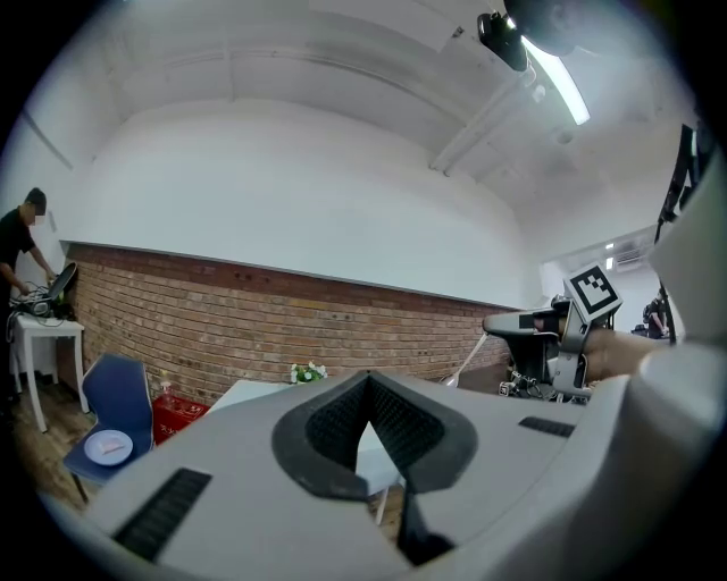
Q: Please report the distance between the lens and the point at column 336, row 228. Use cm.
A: 101.8
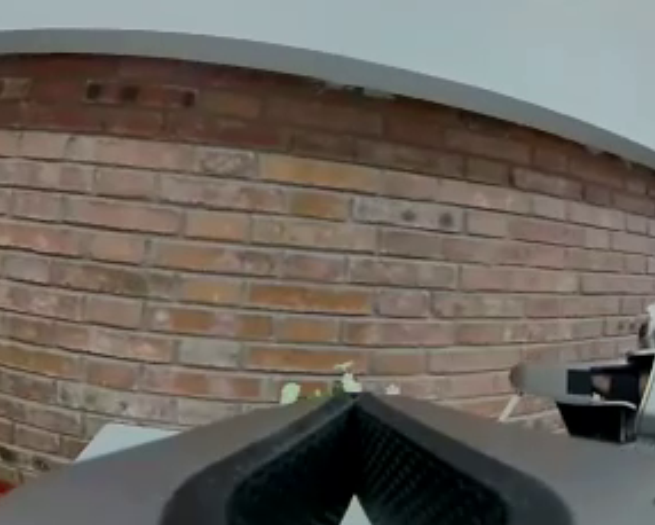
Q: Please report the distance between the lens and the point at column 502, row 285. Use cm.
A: 69.8
